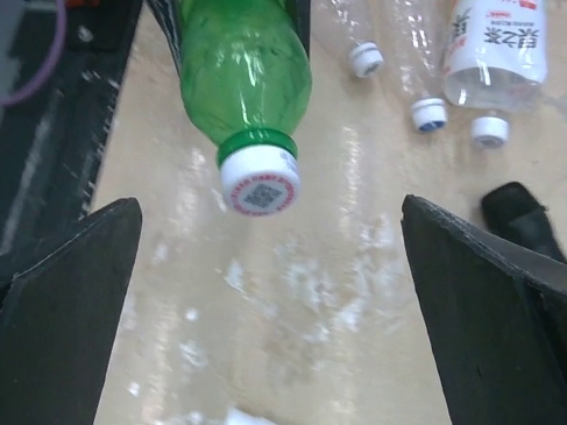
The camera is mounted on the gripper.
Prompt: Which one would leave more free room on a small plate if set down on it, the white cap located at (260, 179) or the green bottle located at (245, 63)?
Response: the white cap

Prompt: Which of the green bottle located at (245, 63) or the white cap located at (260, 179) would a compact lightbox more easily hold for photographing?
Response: the white cap

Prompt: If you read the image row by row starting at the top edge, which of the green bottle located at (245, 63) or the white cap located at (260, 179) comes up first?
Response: the green bottle

